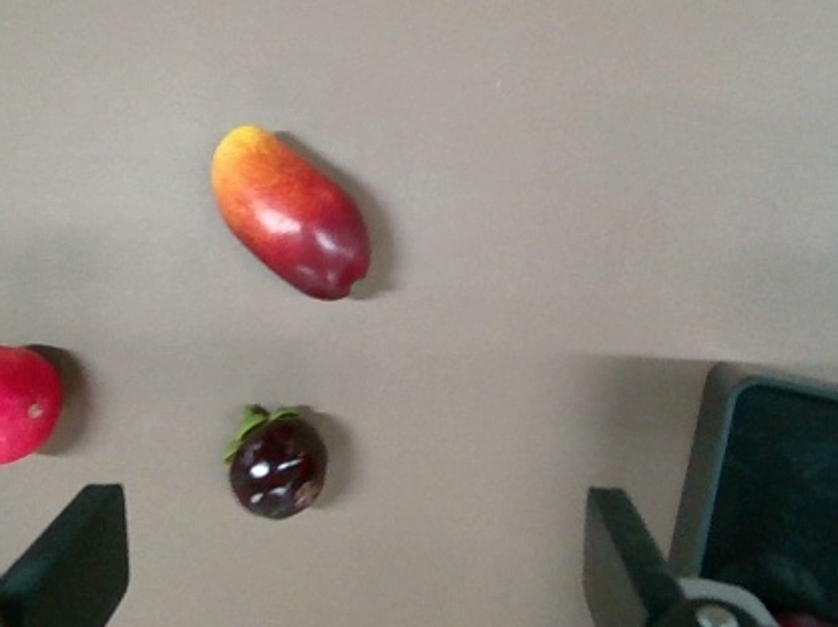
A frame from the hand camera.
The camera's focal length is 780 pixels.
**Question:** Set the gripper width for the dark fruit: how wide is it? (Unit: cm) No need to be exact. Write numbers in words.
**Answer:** six centimetres

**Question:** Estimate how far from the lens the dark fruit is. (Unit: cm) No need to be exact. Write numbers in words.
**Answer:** forty-five centimetres

